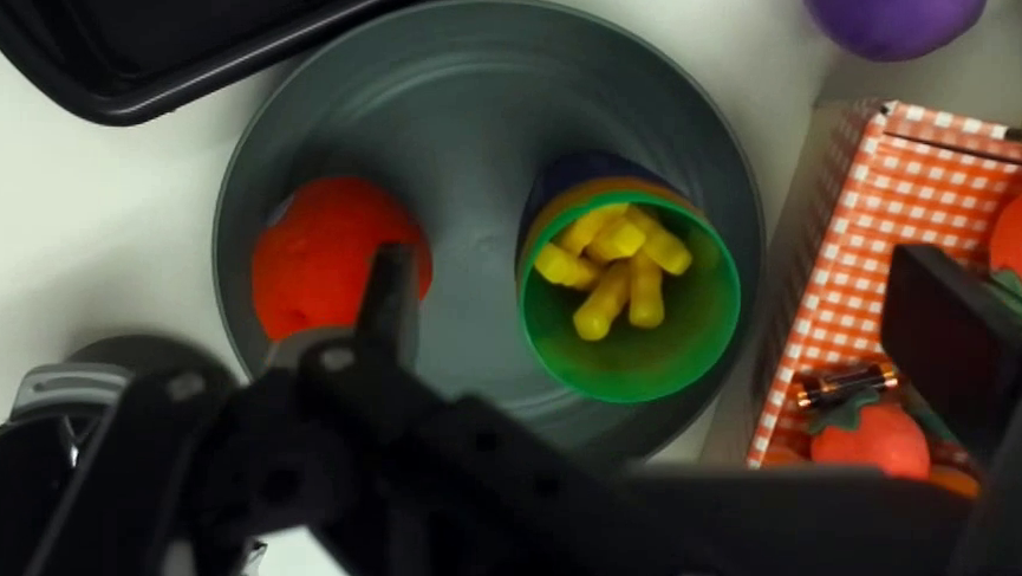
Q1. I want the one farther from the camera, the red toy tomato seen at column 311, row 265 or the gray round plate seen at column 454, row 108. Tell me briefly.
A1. The gray round plate lies farther out.

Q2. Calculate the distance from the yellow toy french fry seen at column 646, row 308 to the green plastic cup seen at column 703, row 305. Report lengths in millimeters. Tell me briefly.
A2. Straight line: 24 mm.

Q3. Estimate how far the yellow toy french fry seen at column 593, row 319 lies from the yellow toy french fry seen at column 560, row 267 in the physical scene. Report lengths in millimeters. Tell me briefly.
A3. Looks like 24 mm.

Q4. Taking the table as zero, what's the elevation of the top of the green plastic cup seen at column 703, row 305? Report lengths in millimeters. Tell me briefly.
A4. Its top is 116 mm up.

